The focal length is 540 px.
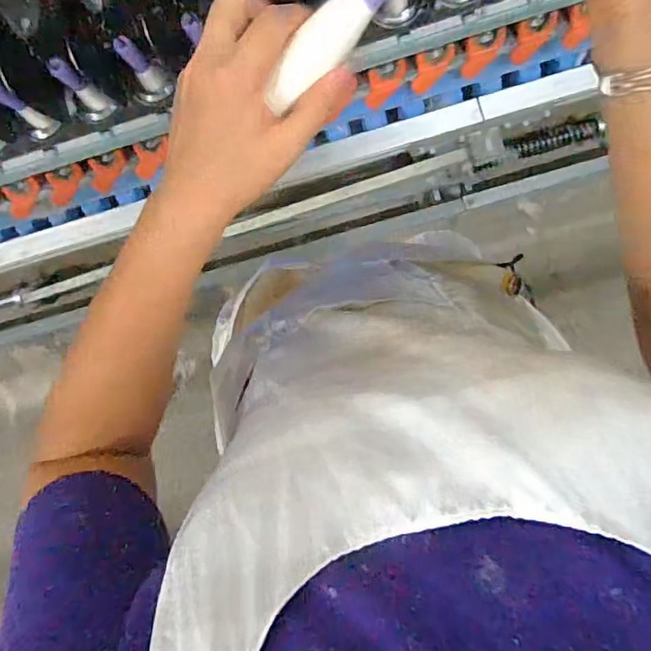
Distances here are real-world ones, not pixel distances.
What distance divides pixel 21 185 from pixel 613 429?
2.627 feet

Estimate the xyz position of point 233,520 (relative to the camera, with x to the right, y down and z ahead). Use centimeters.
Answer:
(-4.2, 8.4, 25.2)

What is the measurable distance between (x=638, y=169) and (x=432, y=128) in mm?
674

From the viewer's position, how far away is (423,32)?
55.1cm

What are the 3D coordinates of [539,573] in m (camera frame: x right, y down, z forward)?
(0.075, 0.085, 0.214)

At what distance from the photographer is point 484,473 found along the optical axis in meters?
0.244

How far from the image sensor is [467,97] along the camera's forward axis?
949 mm

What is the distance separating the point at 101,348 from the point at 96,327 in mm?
14

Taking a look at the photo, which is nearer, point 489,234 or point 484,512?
point 484,512

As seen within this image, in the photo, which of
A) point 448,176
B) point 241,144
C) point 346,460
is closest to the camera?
point 346,460

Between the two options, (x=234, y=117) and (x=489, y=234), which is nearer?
(x=234, y=117)

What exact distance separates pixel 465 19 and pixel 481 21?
0.017 m

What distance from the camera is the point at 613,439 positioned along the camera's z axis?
0.245 m

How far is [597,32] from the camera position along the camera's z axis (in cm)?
27.0

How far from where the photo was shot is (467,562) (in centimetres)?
22.0

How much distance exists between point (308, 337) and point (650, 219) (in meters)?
0.222

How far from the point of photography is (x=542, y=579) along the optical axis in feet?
0.696

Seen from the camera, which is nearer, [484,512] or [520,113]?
[484,512]

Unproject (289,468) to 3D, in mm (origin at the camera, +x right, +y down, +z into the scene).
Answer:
(-18, 65, 264)

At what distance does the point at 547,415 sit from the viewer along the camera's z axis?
25.5 centimetres

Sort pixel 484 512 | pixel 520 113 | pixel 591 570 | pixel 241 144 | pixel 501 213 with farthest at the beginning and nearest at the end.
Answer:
1. pixel 501 213
2. pixel 520 113
3. pixel 241 144
4. pixel 484 512
5. pixel 591 570

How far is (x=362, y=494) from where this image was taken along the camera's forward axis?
24.6 centimetres

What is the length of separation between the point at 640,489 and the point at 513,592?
66mm
